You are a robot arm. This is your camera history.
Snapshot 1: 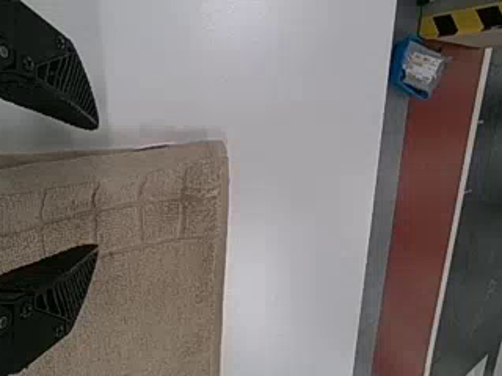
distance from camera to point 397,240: 2.2 m.
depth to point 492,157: 2.9 m.
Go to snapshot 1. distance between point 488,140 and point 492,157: 0.2 m.
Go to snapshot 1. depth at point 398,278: 2.4 m.
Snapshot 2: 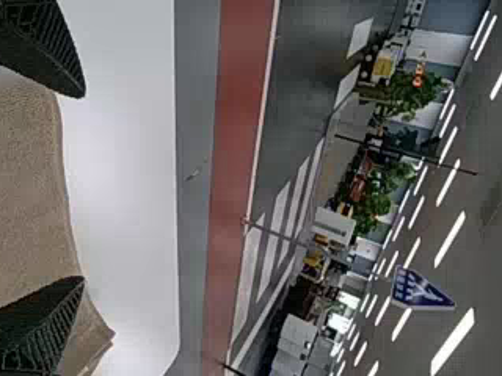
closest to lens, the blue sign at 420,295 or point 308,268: The blue sign at 420,295.
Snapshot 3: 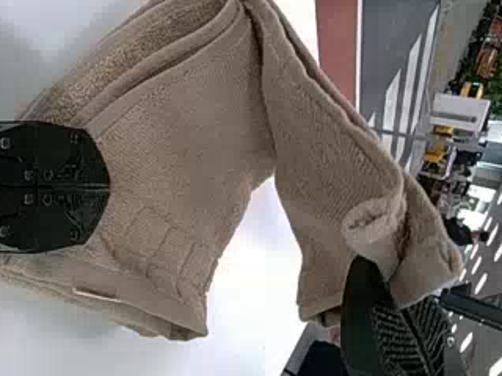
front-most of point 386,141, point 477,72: Point 386,141.
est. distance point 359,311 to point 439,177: 9.7 m.
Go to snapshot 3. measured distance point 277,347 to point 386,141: 4.9 m.
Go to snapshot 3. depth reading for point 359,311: 0.2 m.
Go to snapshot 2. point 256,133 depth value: 3.3 m.
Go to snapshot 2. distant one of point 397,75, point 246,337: Point 397,75.
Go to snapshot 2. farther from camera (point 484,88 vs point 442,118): Point 442,118.
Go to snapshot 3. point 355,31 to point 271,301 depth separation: 2.3 m.
